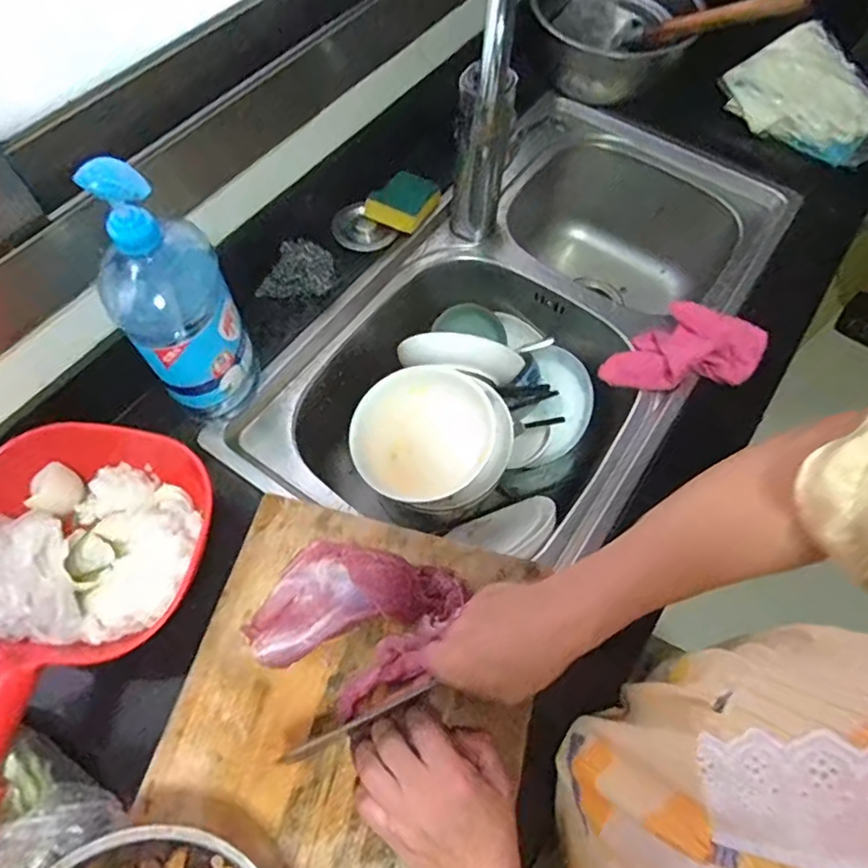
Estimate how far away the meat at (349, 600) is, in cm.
50.7
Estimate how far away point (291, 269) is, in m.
0.68
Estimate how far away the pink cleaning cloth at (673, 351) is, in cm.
67.4
